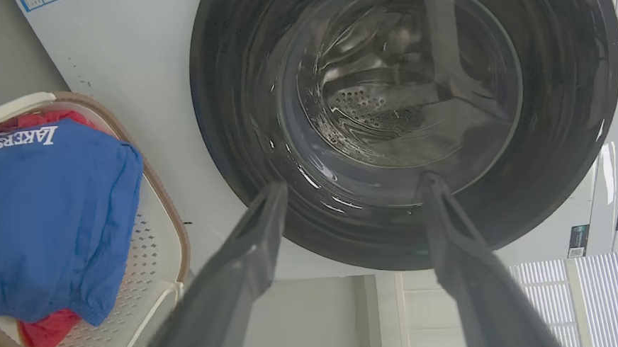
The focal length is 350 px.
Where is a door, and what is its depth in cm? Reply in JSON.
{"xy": [225, 68], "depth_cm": 41.2}
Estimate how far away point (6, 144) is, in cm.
33.1
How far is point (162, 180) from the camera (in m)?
0.562
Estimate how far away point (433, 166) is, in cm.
51.0
